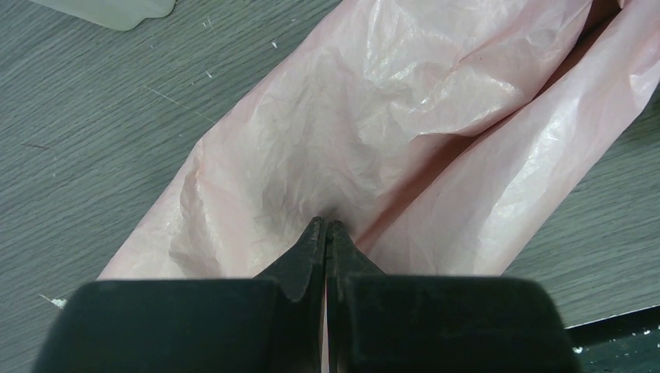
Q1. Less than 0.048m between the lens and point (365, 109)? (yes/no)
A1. no

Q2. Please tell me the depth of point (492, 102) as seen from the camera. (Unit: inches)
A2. Point (492, 102) sits about 4in away.

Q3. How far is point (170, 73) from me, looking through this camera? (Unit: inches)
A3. Approximately 6in.

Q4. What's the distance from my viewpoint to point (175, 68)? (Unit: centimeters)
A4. Its depth is about 16cm.

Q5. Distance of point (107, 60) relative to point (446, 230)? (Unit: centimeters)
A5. Around 18cm.

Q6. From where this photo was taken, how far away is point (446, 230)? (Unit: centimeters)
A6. Approximately 11cm.

